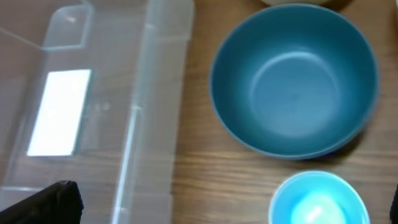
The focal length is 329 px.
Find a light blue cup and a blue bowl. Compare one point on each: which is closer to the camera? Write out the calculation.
Light blue cup: pixel (317, 215), depth ≈ 31.8 cm
Blue bowl: pixel (295, 82), depth ≈ 39.1 cm
Depths: 31.8 < 39.1
Answer: light blue cup
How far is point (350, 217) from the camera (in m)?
0.30
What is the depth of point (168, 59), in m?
0.37
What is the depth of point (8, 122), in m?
0.45
